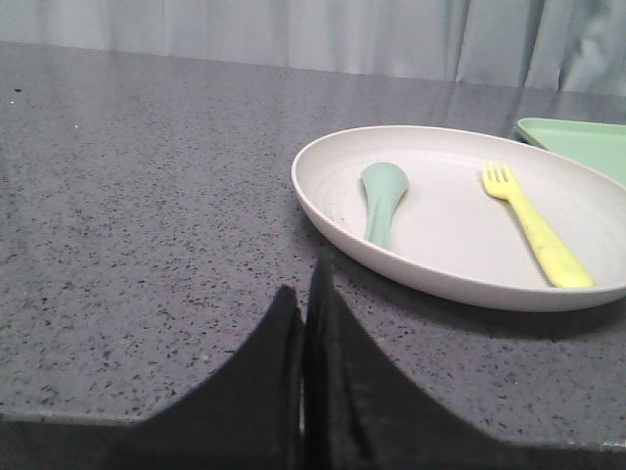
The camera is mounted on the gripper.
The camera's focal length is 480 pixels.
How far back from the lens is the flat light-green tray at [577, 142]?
0.505 meters
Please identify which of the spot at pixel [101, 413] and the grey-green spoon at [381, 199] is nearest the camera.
the spot at pixel [101, 413]
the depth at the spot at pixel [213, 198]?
0.327 meters
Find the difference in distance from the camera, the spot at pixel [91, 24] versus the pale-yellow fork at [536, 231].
0.406 meters
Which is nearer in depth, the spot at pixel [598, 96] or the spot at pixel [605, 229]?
the spot at pixel [605, 229]
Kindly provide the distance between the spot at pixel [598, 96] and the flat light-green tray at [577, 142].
0.299 meters
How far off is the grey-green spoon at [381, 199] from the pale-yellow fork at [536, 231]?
0.098 meters
